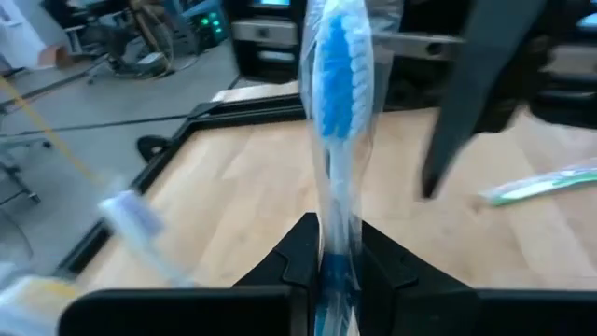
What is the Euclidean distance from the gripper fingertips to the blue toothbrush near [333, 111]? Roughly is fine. Roughly 5 centimeters.
